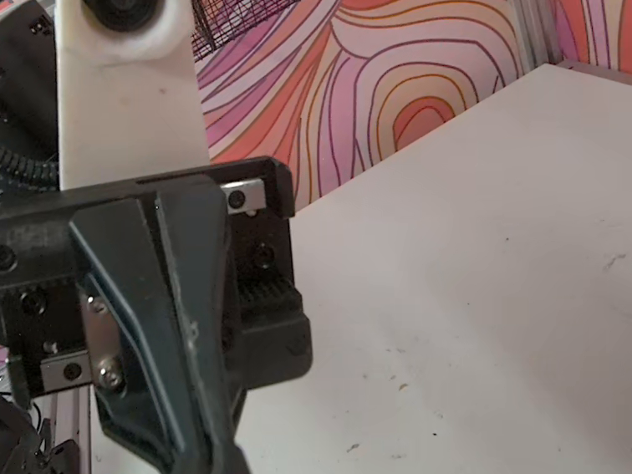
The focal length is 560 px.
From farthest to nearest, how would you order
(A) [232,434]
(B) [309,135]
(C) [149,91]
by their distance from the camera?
(B) [309,135] → (C) [149,91] → (A) [232,434]

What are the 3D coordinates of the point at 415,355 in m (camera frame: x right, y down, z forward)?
(0.079, 0.092, 0.530)

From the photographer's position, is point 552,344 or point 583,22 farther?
point 583,22

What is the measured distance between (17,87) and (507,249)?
489 millimetres

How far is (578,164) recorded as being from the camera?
2.109 feet

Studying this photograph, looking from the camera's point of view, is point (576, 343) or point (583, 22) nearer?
point (576, 343)

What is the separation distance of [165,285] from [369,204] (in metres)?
0.599

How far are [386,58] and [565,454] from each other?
50.6 cm

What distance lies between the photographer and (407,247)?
641 millimetres

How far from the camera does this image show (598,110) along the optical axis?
700 mm

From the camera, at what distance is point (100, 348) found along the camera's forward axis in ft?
0.522

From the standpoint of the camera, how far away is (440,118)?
0.856 meters

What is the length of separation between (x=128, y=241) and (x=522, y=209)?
1.785ft

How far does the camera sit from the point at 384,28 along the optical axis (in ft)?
2.495

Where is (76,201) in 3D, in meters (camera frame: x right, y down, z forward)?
(-0.071, -0.009, 0.154)

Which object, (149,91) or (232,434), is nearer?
(232,434)

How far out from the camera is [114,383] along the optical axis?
0.523ft

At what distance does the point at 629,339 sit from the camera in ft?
1.576

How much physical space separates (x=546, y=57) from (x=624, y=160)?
273mm

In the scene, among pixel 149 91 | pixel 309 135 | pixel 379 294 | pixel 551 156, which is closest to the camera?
pixel 149 91

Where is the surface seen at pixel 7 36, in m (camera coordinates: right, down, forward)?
(-0.125, -0.075, 0.200)

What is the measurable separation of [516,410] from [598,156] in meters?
0.300

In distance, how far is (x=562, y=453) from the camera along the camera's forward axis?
1.428 ft
